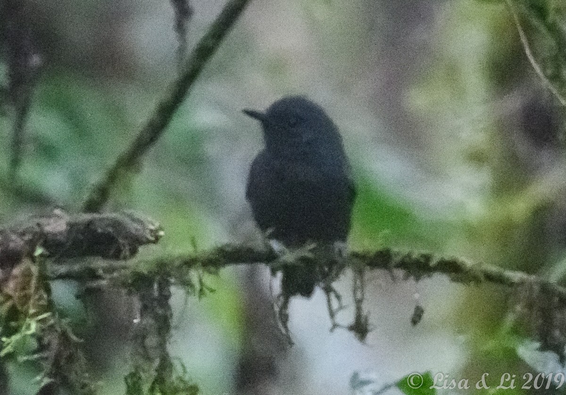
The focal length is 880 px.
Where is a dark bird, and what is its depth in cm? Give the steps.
Pixel: (301, 184)
Opposite edges: (294, 96), (308, 296)
Span in the image = sqrt((308 - 294)**2 + (296 - 96)**2) = 200 px
Actual span ~ 10.5 cm
Depth = focal length * actual span / span in the image = 880 * 10.5 / 200 = 46.2 cm
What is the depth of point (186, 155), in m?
0.459
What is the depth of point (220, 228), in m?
0.462
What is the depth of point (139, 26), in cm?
45.9
